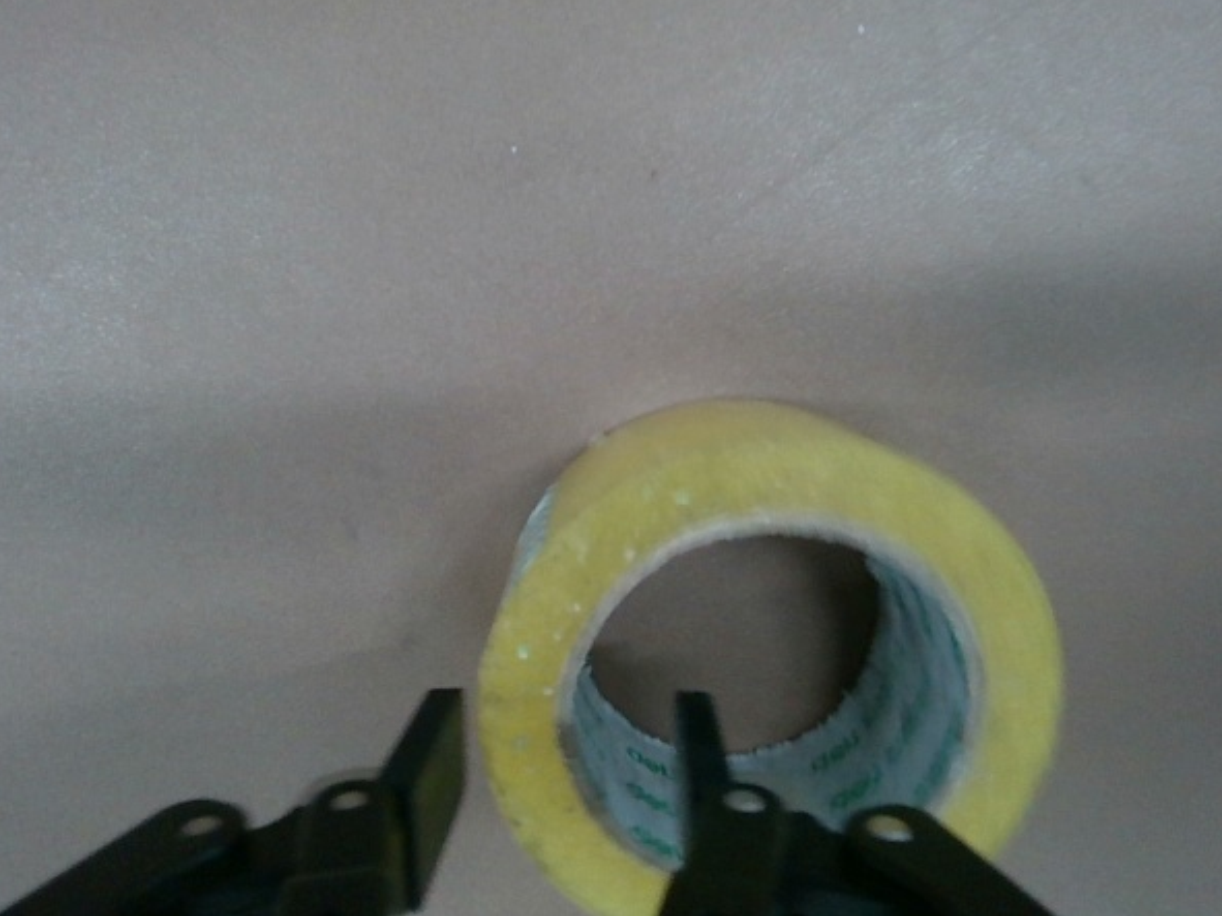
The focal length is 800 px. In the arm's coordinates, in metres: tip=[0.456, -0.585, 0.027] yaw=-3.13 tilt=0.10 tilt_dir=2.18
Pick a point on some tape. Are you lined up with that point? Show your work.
Tape: pixel (943, 728)
Spot straight below the gripper: (566, 766)
Gap right in the image ≈ 0.076 m
Gap up in the image ≈ 0.008 m
Image right, in the arm's axes = (cos(yaw), sin(yaw)) = (cos(-3.13), sin(-3.13)) = (-1.000, -0.012)
Image up, in the arm's axes = (-sin(yaw), cos(yaw)) = (0.012, -1.000)
Move = gap right × image right + gap up × image up = 0.076 × (-1.000, -0.012) + 0.008 × (0.012, -1.000) = (-0.076, -0.009) m
New position = tip + move = (0.456, -0.585) + (-0.076, -0.009) = (0.380, -0.594) m
Length of the move = √((-0.076)² + (-0.009)²) = 0.077 m
Lined up (within 0.02 m)? 0.077 ≥ 0.02, so no
